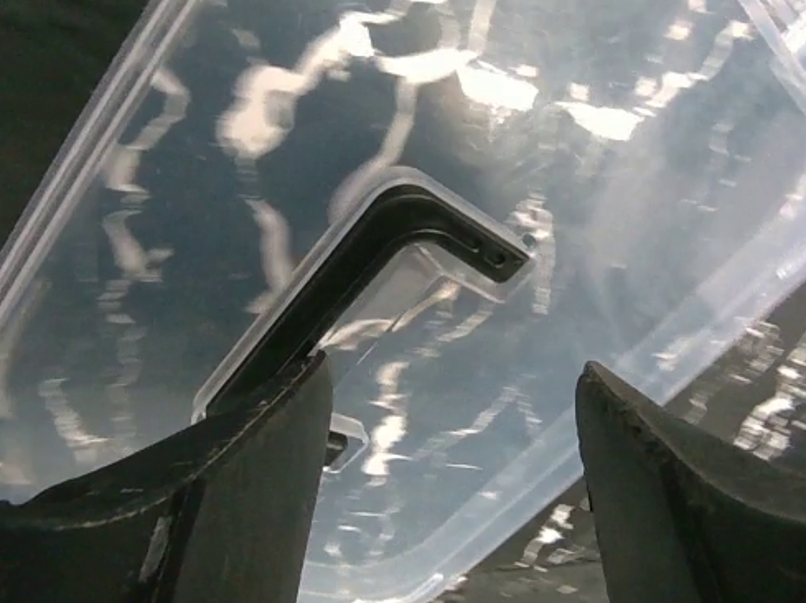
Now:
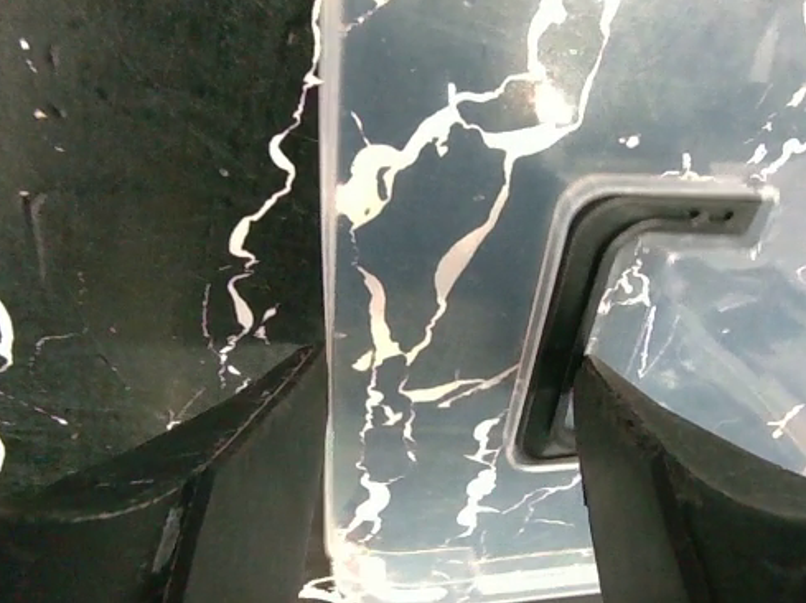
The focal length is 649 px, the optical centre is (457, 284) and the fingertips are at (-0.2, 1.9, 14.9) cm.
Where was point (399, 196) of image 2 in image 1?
[294, 124]
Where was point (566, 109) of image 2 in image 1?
[461, 37]
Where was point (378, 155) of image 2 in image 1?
[266, 77]
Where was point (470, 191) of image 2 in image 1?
[366, 120]
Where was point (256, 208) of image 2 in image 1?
[137, 135]
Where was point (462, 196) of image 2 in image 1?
[358, 125]
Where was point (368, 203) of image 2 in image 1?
[255, 130]
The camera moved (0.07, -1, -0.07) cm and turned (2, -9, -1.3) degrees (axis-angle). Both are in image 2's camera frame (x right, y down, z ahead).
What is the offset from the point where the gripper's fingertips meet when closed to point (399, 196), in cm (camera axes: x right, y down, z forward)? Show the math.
In image 1: (294, 124)
Lens distortion: small
With the camera's turn undone = (294, 124) rotated by (-2, 9, 1.3) degrees = (403, 149)
Disparity in y = 149 - 196 = -47 px
Pixels from centre = 149 - 284 = -135 px
Depth = (focal length · move down - pixels from centre · move ahead) / disparity = (649 · (-1) - (-135) · (-0.07)) / (-47) = (-649 - 9.45) / (-47) = -658.45 / (-47) = 14.0 cm
Right of the camera = (x - centre x) · depth / focal length = (399 - 457) · 14.0 / 649 = -1.3 cm
Down from the camera = (y - centre y) · depth / focal length = (196 - 284) · 14.0 / 649 = -1.9 cm
From the fingertips = (right, down, depth) - fingertips = (-1.3, -1.9, 14.0) - (-0.2, 1.9, 14.9) = (-1.1, -3.8, -0.9) cm
Would closing now pinch that exact spot? no
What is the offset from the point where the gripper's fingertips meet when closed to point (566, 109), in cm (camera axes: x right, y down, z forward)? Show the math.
In image 1: (461, 37)
Lens distortion: small
With the camera's turn undone = (461, 37) rotated by (-2, 9, 1.3) degrees = (569, 61)
Disparity in y = 61 - 109 = -48 px
Pixels from centre = 61 - 284 = -223 px
Depth = (focal length · move down - pixels from centre · move ahead) / disparity = (649 · (-1) - (-223) · (-0.07)) / (-48) = (-649 - 15.61) / (-48) = -664.61 / (-48) = 13.8 cm
Right of the camera = (x - centre x) · depth / focal length = (566 - 457) · 13.8 / 649 = 2.3 cm
Down from the camera = (y - centre y) · depth / focal length = (109 - 284) · 13.8 / 649 = -3.7 cm
From the fingertips = (right, down, depth) - fingertips = (2.3, -3.7, 13.8) - (-0.2, 1.9, 14.9) = (2.5, -5.6, -1.1) cm
Would closing now pinch that exact spot? no
